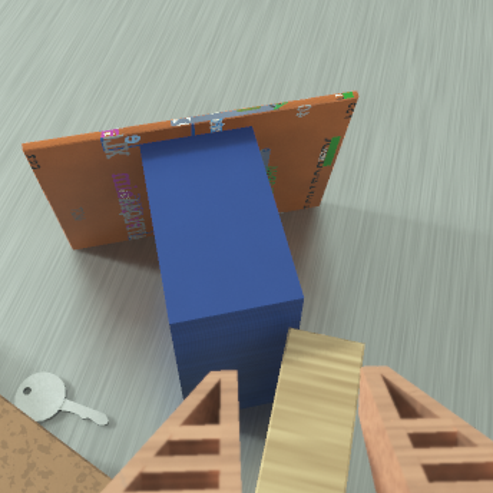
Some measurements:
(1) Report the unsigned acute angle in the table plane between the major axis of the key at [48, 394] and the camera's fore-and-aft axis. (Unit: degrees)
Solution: 80
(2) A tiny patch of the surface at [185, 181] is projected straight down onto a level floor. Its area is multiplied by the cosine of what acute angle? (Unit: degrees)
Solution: 0
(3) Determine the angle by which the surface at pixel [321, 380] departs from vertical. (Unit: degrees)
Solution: 90
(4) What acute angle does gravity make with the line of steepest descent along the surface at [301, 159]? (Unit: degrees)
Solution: 12
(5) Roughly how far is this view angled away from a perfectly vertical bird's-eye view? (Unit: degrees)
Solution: 32
